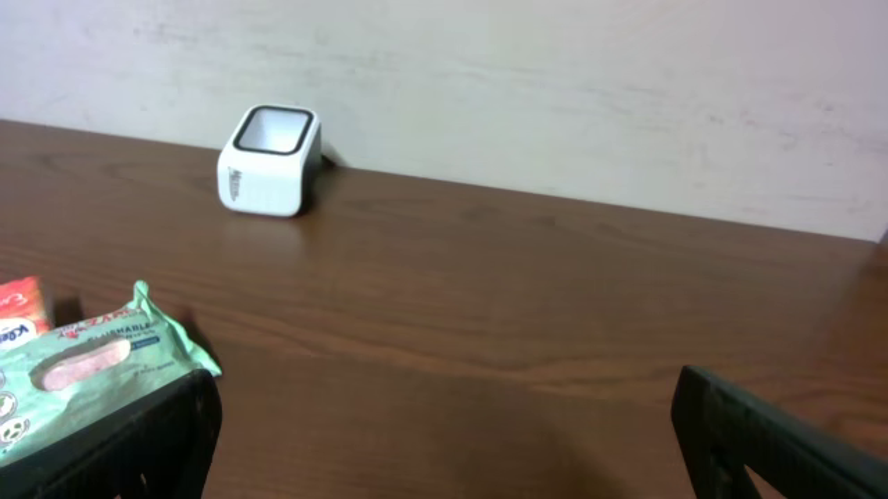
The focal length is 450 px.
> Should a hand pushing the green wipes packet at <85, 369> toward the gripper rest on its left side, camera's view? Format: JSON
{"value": "yes"}
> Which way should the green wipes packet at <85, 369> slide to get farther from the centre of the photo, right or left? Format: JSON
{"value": "left"}
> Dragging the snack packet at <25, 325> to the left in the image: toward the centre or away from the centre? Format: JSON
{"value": "away from the centre"}
